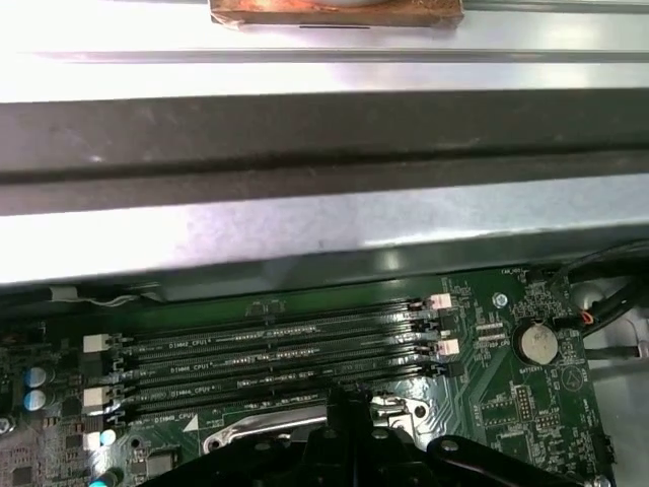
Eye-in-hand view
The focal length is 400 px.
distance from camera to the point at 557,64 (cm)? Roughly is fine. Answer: 27 centimetres
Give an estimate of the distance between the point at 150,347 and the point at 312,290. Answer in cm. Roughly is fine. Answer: 8 centimetres
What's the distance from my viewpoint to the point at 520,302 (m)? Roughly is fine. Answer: 0.21 metres
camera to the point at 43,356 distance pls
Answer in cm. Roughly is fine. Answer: 17 centimetres
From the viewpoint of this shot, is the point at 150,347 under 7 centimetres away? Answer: Nope
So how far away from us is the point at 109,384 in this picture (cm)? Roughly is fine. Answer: 16 centimetres
